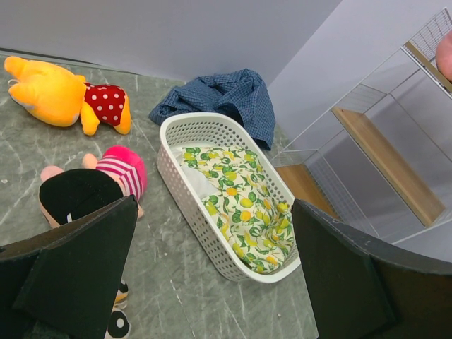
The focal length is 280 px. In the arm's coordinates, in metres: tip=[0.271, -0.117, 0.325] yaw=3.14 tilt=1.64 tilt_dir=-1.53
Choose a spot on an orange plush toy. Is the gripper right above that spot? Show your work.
Orange plush toy: pixel (57, 95)
Where the gripper would land: (90, 333)
Gap right in the image ≈ -0.168 m
Gap up in the image ≈ 0.293 m
Image right, in the arm's axes = (cos(yaw), sin(yaw)) = (cos(3.14), sin(3.14)) = (-1.000, 0.002)
Image up, in the arm's axes = (-sin(yaw), cos(yaw)) = (-0.002, -1.000)
Move = gap right × image right + gap up × image up = -0.168 × (-1.000, 0.002) + 0.293 × (-0.002, -1.000) = (0.167, -0.293) m
New position = tip + move = (0.271, -0.117) + (0.167, -0.293) = (0.438, -0.410) m
Length of the move = √(0.167² + (-0.293)²) = 0.337 m
Lined up (within 0.02 m)? 0.337 ≥ 0.02, so no
